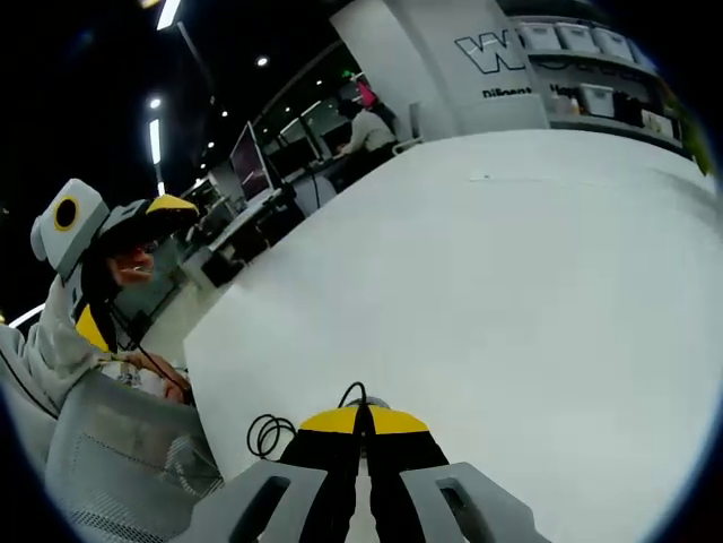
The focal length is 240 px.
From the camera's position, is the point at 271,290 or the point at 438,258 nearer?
the point at 438,258

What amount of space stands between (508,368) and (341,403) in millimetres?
128

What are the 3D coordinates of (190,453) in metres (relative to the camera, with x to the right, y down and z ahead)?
(-0.213, 0.201, 0.179)

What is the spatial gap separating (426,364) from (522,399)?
0.078m

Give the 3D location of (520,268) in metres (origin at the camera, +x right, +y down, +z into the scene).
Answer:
(0.150, -0.019, 0.195)

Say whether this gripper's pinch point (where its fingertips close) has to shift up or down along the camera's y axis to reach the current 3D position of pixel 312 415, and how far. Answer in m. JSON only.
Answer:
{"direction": "down", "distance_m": 0.045}

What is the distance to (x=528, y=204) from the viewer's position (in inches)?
10.36

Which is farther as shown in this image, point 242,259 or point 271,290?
point 242,259

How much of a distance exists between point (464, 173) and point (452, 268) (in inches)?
12.75

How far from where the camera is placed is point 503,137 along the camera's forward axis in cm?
58.6

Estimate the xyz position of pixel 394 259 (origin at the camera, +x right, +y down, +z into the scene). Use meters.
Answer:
(0.038, -0.036, 0.300)

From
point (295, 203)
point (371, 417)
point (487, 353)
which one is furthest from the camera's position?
point (295, 203)

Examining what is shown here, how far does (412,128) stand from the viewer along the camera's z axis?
1954 millimetres

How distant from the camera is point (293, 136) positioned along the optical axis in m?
3.644

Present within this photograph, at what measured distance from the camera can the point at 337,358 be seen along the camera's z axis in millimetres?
216

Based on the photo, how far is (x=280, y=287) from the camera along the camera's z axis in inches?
15.23

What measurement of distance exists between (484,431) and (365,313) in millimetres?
163

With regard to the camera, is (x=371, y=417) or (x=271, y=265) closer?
(x=371, y=417)

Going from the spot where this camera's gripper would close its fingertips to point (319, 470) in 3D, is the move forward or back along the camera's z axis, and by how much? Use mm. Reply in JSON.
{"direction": "back", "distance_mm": 74}

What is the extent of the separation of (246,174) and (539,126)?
119.2 centimetres

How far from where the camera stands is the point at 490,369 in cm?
14.4

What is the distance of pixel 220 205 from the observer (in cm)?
343.6

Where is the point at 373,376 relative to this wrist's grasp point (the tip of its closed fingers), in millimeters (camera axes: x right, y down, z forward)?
(3, 10, 60)

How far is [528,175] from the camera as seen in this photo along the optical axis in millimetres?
325

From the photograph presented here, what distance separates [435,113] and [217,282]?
12.289 ft

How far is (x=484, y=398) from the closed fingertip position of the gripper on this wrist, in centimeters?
7.5

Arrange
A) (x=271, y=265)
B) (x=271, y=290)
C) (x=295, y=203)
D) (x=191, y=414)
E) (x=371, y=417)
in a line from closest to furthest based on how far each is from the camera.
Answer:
(x=371, y=417), (x=191, y=414), (x=271, y=290), (x=271, y=265), (x=295, y=203)
